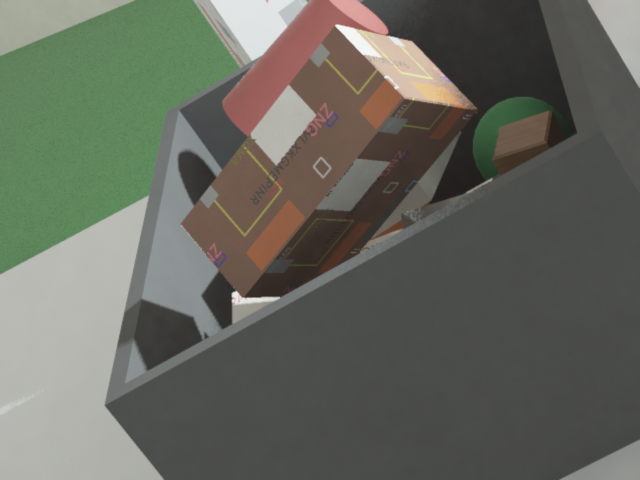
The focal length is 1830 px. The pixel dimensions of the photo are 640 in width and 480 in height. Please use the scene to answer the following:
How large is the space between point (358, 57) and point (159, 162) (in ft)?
1.00

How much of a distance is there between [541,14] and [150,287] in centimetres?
37.1

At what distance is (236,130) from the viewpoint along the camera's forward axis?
132.5 cm

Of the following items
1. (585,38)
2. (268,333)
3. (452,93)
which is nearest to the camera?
(268,333)

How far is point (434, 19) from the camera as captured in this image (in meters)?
1.28

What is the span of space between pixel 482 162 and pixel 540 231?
307 millimetres

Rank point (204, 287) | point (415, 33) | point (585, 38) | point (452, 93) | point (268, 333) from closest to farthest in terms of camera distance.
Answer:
point (268, 333), point (452, 93), point (585, 38), point (204, 287), point (415, 33)

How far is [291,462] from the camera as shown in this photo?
3.250 ft

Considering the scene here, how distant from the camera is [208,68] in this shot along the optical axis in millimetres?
4172

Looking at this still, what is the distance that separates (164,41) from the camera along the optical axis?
4.57 m

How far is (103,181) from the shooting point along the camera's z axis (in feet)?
12.94

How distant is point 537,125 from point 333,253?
5.39 inches

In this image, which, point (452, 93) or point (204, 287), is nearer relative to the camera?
point (452, 93)

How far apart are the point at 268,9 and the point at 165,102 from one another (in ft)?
9.36

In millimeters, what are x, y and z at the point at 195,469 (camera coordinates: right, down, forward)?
(-68, 125, 993)

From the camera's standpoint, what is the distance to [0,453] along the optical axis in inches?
57.32

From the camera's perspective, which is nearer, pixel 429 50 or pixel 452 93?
pixel 452 93

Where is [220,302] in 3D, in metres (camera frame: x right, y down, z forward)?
(-0.065, 0.041, 1.189)

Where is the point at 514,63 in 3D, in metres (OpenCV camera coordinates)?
(0.138, -0.125, 1.299)

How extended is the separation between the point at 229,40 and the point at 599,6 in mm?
310

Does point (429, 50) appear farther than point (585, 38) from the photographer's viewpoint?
Yes

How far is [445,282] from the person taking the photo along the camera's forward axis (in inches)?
36.99

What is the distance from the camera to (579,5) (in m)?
1.20
